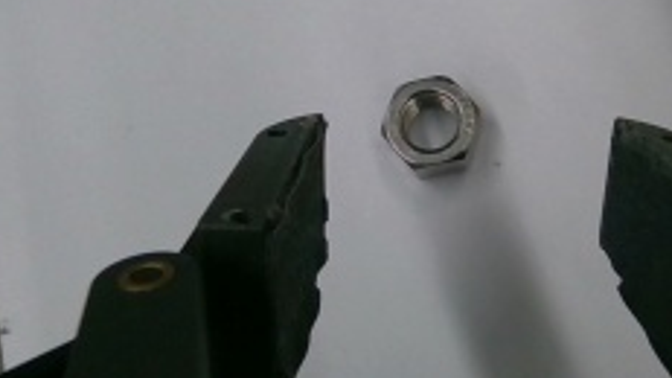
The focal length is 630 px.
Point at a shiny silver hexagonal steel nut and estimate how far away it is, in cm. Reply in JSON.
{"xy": [432, 94], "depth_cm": 15.0}
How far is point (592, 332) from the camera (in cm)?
13.7
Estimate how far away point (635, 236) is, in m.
0.090
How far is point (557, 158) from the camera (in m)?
0.150
